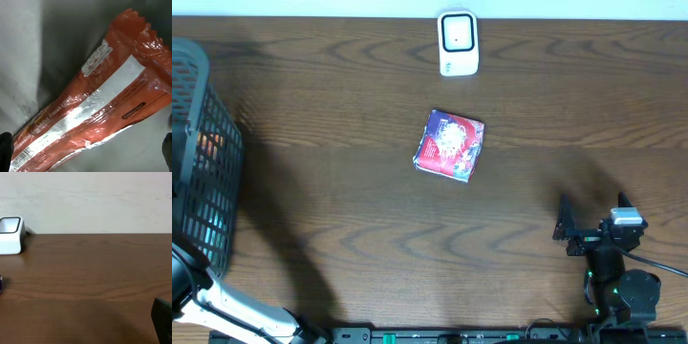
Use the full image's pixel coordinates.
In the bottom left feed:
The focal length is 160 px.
**Question:** State the lateral offset of the scanner located at column 7, row 235 with respect to the gripper tips. A rough figure will do.
**Answer:** Left: 19 centimetres

